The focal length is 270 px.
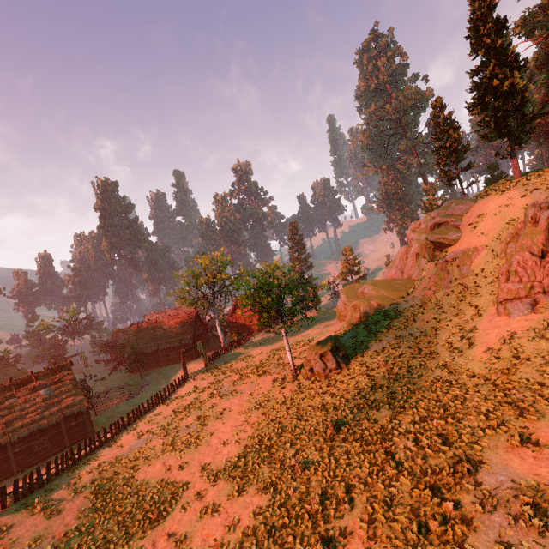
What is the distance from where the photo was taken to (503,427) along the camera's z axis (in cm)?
1074

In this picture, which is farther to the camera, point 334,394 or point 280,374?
point 280,374

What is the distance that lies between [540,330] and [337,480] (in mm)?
12275

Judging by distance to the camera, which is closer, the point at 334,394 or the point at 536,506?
the point at 536,506

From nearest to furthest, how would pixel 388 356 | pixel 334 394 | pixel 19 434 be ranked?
pixel 334 394
pixel 388 356
pixel 19 434

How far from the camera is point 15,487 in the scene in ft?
56.1

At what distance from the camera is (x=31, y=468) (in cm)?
2567

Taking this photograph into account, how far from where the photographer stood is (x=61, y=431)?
1110 inches

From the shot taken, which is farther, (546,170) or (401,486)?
(546,170)

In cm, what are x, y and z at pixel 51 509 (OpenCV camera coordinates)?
(-1299, 1374, 1602)

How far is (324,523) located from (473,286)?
59.4 feet

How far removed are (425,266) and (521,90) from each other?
57.5 feet

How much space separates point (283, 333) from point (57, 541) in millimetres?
18002

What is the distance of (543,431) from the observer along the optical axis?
1005 centimetres

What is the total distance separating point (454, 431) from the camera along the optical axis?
37.9 feet

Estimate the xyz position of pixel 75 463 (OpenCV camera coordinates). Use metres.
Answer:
(-15.09, 14.31, 20.77)

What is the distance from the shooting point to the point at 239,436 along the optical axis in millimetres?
19156

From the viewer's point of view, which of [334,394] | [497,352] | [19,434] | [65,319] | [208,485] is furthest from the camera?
[65,319]

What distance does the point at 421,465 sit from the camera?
10844 mm

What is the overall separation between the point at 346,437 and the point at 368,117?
276 ft

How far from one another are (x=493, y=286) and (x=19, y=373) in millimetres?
64595

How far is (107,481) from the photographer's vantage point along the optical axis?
18000mm

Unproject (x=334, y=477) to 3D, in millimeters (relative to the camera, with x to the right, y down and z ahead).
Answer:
(2666, 9071, 12273)
